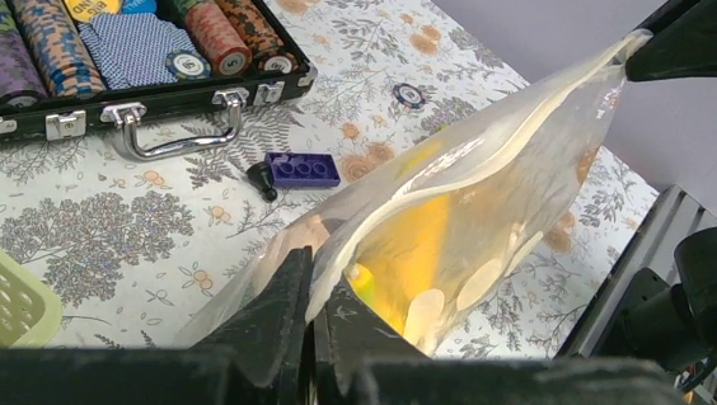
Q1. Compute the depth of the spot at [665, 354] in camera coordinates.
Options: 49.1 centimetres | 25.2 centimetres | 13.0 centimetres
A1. 49.1 centimetres

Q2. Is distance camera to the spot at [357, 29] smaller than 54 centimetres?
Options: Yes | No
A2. No

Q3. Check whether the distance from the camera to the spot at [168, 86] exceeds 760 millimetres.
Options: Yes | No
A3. No

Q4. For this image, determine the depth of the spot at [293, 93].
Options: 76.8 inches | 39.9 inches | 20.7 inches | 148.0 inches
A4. 20.7 inches

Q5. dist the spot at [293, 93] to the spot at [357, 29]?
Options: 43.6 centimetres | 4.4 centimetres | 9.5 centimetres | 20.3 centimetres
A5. 20.3 centimetres

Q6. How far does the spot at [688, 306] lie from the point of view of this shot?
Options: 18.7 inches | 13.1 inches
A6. 18.7 inches

